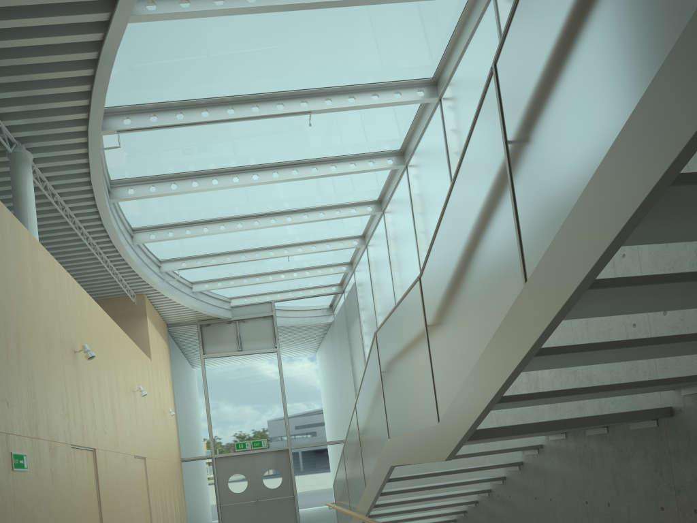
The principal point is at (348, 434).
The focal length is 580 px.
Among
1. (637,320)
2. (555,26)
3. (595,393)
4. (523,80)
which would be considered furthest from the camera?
(637,320)

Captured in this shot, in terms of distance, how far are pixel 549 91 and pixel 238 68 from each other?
546cm

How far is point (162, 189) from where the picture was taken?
8.44m

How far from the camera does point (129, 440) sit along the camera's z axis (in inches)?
356

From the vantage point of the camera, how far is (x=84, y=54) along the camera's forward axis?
508 centimetres

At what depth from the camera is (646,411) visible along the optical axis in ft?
12.5

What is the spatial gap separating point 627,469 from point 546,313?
103 inches

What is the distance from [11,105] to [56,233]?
3091 millimetres

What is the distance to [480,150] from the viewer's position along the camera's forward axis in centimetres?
273

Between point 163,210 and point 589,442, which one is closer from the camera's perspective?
point 589,442

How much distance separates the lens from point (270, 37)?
6.00 m

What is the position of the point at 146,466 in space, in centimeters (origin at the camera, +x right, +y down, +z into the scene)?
(-357, 55, 1018)

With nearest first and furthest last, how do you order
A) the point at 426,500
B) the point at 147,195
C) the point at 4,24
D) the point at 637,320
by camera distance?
1. the point at 637,320
2. the point at 4,24
3. the point at 426,500
4. the point at 147,195

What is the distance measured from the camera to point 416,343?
4.12 metres

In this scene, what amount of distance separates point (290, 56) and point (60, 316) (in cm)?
381

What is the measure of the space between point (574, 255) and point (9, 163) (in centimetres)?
640

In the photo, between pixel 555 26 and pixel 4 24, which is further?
pixel 4 24

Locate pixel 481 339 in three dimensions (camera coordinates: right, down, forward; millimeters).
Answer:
(686, -490, 2979)

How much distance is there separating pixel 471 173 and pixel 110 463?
639cm

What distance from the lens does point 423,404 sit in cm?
414

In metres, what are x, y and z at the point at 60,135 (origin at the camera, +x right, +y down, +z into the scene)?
(-3.11, -3.23, 6.24)

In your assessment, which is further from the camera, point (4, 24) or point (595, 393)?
point (4, 24)

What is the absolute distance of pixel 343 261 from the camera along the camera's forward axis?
13851 millimetres
